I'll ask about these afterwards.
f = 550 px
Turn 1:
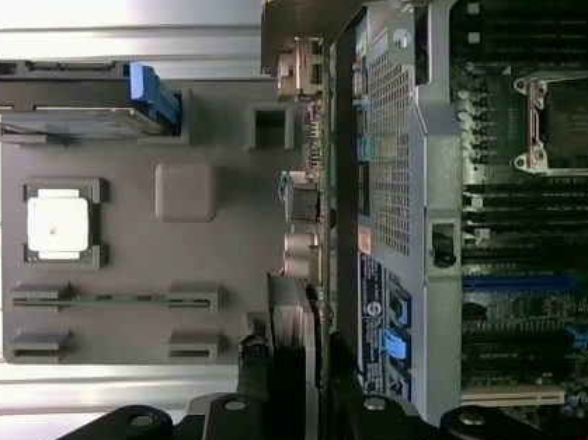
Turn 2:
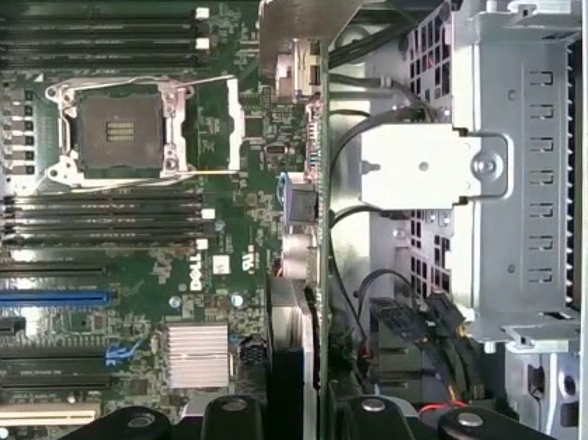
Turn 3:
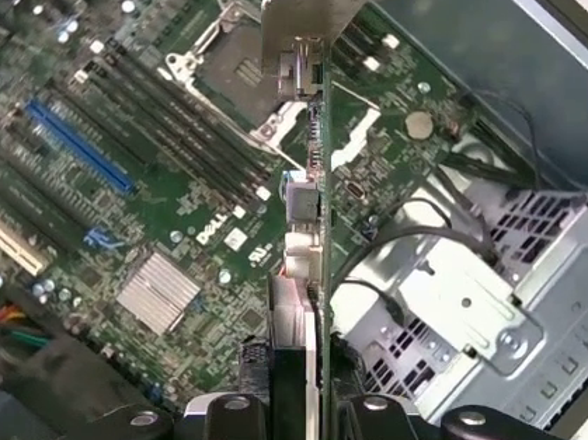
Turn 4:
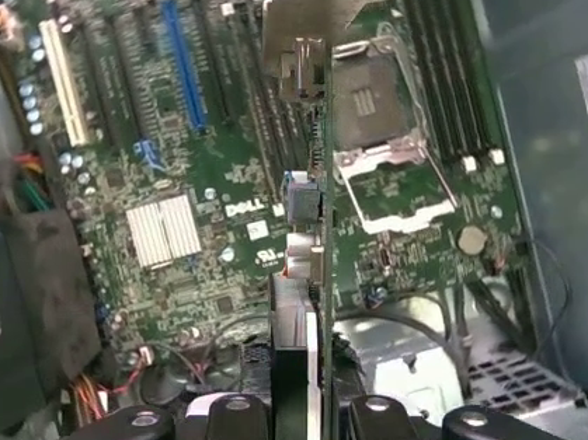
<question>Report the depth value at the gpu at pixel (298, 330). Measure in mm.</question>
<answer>140</answer>
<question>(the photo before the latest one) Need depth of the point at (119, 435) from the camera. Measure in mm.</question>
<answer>93</answer>
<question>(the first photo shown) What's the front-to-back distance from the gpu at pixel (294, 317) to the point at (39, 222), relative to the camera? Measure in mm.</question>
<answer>235</answer>
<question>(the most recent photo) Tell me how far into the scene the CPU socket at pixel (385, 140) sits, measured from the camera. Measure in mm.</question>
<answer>390</answer>
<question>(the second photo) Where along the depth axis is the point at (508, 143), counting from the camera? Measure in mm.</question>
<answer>318</answer>
